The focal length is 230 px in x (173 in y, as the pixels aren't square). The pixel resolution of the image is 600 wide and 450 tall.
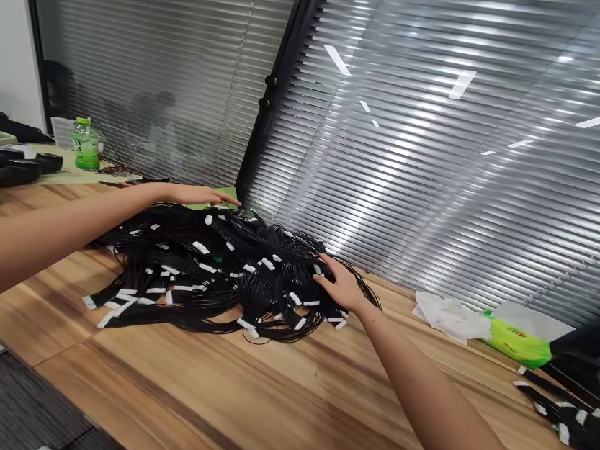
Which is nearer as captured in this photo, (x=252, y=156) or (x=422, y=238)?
(x=252, y=156)

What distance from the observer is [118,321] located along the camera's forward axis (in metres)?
0.323

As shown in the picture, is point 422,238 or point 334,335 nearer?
point 334,335

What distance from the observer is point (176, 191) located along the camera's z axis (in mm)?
348

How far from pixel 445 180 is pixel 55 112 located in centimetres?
498.9

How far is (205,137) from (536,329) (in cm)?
118.4

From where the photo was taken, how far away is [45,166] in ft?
2.201

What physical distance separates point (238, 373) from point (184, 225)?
0.325 meters

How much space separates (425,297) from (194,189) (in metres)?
0.619

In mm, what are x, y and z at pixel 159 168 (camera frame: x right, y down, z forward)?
(-567, -304, 916)

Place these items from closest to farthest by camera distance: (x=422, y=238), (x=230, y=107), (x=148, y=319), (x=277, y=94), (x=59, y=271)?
(x=148, y=319) → (x=59, y=271) → (x=277, y=94) → (x=230, y=107) → (x=422, y=238)

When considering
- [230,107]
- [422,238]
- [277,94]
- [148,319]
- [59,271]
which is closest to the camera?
[148,319]

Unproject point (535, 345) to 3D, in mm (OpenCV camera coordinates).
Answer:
(541, 368, 519)

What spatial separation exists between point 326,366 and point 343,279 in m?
0.181

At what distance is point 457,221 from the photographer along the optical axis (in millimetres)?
3174

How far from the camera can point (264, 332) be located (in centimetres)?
38.0

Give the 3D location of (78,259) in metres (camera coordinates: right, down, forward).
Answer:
(-0.403, 0.084, 0.411)

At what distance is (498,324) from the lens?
1.788 ft

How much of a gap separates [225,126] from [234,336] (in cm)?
74.8

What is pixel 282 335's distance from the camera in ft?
1.259

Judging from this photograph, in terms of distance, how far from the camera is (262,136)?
0.674 metres

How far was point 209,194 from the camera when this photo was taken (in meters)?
0.399

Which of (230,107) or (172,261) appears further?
(230,107)
